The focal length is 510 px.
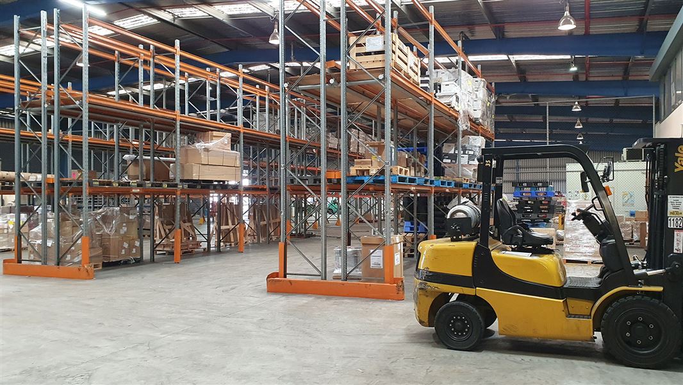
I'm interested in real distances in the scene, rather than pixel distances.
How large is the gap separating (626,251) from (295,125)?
1409 cm

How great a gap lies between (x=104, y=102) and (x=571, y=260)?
11.3 m

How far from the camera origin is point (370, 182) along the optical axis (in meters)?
8.75

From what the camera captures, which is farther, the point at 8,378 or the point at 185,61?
the point at 185,61

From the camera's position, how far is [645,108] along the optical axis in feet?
83.9

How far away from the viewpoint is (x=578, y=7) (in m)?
14.2

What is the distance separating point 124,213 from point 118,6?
601 centimetres

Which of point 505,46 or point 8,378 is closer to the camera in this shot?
point 8,378

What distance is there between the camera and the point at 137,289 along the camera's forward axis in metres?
9.38

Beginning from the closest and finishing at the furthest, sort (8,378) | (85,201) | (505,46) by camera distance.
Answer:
1. (8,378)
2. (85,201)
3. (505,46)

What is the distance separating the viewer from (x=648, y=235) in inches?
206

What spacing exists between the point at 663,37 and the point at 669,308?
1320cm

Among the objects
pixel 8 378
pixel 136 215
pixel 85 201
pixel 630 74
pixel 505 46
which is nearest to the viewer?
pixel 8 378

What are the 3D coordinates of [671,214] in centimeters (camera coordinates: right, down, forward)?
(315, 21, 489)

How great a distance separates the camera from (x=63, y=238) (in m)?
11.4

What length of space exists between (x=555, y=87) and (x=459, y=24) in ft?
24.4

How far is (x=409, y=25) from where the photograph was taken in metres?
13.5

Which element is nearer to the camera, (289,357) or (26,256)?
(289,357)

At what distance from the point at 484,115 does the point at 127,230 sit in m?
10.1

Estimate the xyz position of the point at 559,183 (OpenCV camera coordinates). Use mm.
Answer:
(15446, -658, 36250)

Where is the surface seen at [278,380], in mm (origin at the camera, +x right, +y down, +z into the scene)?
(-564, 1676, 4578)

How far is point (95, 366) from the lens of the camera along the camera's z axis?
5062 millimetres

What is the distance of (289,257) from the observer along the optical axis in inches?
552
